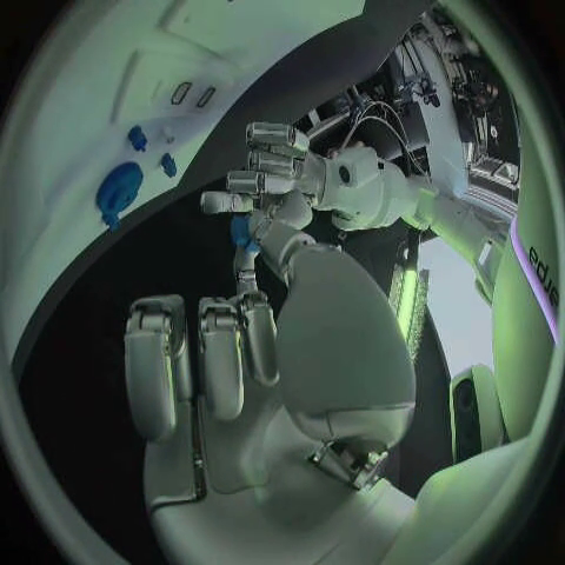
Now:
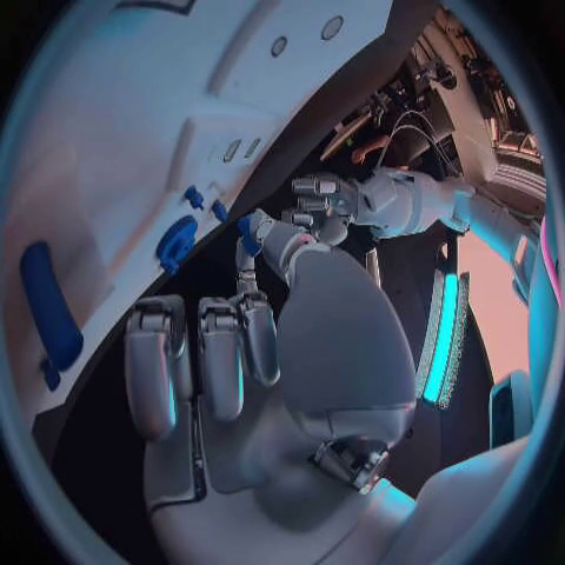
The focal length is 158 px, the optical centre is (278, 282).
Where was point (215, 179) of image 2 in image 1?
[163, 124]
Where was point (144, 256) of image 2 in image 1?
[83, 199]
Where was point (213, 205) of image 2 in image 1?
[163, 158]
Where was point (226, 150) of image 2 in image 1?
[174, 90]
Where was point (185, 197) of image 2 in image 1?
[129, 137]
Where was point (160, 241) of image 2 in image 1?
[101, 186]
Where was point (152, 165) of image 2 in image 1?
[95, 92]
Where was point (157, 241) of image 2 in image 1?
[97, 185]
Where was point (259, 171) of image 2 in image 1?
[218, 132]
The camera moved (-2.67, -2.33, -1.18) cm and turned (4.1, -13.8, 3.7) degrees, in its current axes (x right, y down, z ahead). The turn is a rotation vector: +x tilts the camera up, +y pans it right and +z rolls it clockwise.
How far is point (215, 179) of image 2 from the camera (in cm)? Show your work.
In image 1: (163, 124)
Lens distortion: too large to triangulate
Depth by eye ~ 16.0 cm
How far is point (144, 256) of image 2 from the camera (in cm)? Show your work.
In image 1: (83, 199)
Lens distortion: too large to triangulate
Depth by eye ~ 13.2 cm
